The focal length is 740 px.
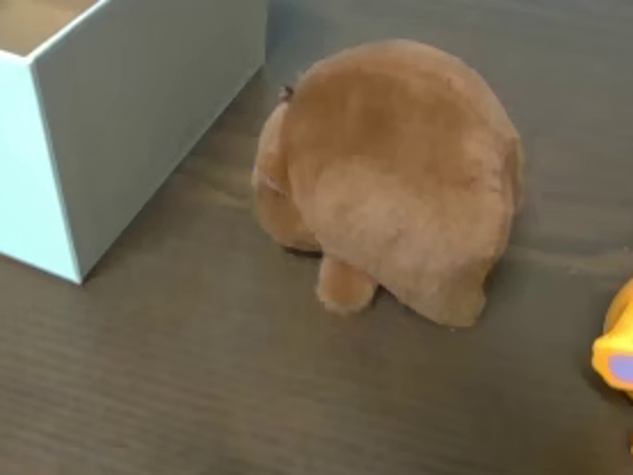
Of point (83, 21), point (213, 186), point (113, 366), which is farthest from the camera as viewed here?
point (213, 186)

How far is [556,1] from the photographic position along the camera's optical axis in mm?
494

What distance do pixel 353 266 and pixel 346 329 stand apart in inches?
0.98

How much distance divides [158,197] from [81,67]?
0.10 meters

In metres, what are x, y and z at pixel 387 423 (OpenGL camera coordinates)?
(0.024, -0.064, -0.257)

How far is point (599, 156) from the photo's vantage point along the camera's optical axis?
1.240 ft

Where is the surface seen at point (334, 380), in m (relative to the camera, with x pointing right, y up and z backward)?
(0.006, -0.052, -0.268)

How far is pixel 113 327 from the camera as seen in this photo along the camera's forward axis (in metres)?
0.28

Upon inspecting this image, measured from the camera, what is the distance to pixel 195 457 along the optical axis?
0.24m

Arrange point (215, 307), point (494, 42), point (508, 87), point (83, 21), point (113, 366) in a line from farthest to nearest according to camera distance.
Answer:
1. point (494, 42)
2. point (508, 87)
3. point (215, 307)
4. point (113, 366)
5. point (83, 21)

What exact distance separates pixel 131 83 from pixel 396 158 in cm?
10.5

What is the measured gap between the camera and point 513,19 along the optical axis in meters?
0.47

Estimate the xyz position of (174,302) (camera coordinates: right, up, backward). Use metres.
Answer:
(-0.056, -0.026, -0.287)

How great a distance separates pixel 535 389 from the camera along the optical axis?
274 mm

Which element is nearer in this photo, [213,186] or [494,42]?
[213,186]

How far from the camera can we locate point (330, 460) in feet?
0.80

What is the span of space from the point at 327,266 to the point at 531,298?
0.08m

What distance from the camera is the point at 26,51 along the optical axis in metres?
0.40

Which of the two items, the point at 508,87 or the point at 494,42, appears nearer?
the point at 508,87

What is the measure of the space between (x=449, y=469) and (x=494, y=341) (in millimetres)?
60

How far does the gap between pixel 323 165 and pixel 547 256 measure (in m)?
0.12

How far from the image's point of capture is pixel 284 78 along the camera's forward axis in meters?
0.41
